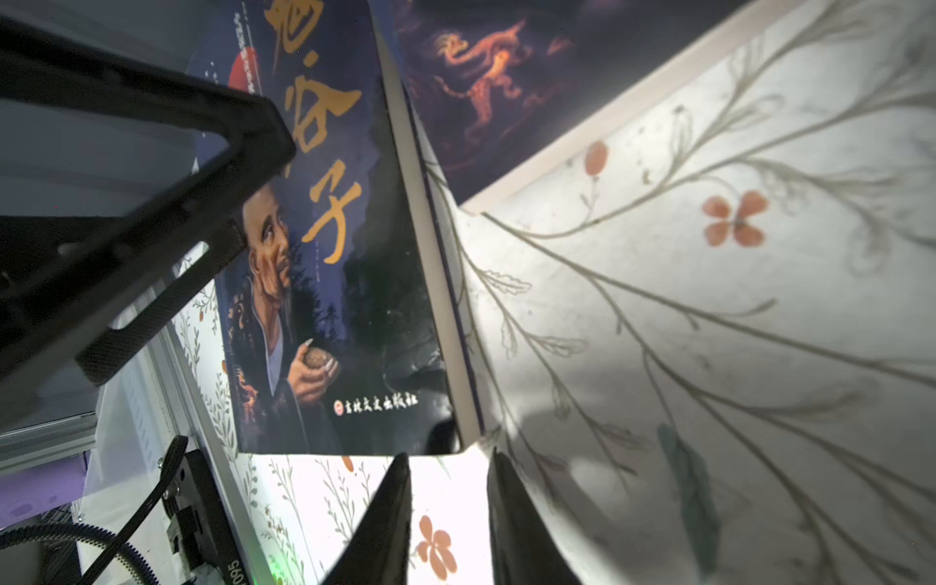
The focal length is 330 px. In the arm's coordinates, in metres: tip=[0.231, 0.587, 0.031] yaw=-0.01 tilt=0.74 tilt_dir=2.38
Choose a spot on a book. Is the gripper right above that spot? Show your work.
Book: pixel (346, 364)
Where the gripper would land: (476, 458)
Gap right in the picture ≈ -0.042 m
Gap up in the picture ≈ 0.026 m
Picture right, in the arm's axes = (cos(yaw), sin(yaw)) = (cos(-0.01), sin(-0.01)) = (1.000, -0.010)
Picture up, in the arm's axes = (-sin(yaw), cos(yaw)) = (0.010, 1.000)
Move = gap right * picture right + gap up * picture up = -0.042 * (1.000, -0.010) + 0.026 * (0.010, 1.000) = (-0.042, 0.026) m
Target = tip + move = (0.231, 0.587) + (-0.042, 0.026) = (0.189, 0.613) m
Distance to move = sqrt((-0.042)^2 + 0.026^2) = 0.049 m
Lined up (within 0.02 m)? 0.049 >= 0.02, so no
